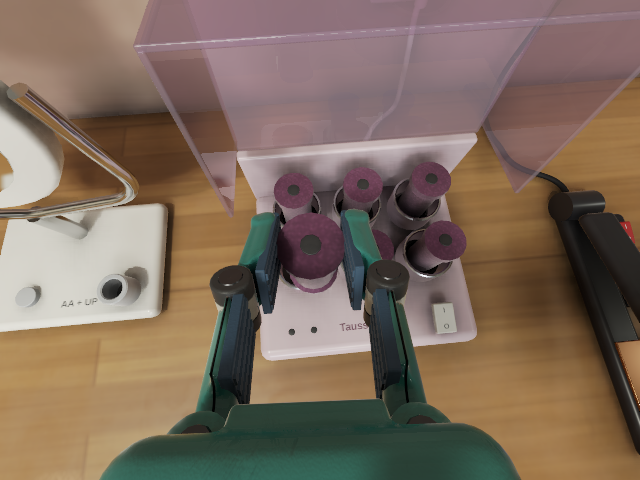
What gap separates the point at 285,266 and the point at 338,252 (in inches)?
0.98

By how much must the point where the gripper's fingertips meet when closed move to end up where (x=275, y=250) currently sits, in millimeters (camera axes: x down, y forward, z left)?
(1, -8, 16)

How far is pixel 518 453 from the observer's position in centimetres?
26.5

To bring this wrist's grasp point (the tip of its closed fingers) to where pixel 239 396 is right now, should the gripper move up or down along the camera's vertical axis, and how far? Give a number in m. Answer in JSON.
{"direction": "down", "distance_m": 0.039}

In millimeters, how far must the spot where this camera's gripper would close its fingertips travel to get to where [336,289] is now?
140

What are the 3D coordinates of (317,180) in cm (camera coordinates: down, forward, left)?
(-5.7, 27.5, 0.2)

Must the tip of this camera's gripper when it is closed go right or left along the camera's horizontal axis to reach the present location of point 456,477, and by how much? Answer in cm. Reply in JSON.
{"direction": "right", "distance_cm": 2.5}

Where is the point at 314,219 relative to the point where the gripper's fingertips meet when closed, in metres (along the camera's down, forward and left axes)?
(-0.014, -0.001, -0.002)

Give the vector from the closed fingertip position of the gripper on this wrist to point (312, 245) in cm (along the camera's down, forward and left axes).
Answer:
(-0.1, -0.5, -0.1)

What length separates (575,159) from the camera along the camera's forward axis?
35.5cm

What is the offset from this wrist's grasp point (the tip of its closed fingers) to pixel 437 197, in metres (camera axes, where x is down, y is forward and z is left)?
(-0.038, 0.095, -0.099)

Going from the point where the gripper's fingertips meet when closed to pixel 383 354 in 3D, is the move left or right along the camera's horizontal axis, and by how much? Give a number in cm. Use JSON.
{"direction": "right", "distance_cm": 2.2}

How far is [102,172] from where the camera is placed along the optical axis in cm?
34.9

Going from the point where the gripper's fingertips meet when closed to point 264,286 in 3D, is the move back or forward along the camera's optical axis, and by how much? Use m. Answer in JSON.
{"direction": "back", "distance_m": 0.026}

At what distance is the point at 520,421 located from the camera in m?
0.272

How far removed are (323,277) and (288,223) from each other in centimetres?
3.0

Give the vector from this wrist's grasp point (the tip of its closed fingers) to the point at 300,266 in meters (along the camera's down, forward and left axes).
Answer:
(0.008, -0.007, 0.005)

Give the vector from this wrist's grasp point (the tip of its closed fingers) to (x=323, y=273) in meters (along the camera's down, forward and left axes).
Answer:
(0.011, -0.008, -0.006)

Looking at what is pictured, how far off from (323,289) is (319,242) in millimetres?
59

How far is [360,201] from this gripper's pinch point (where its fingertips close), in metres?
0.104
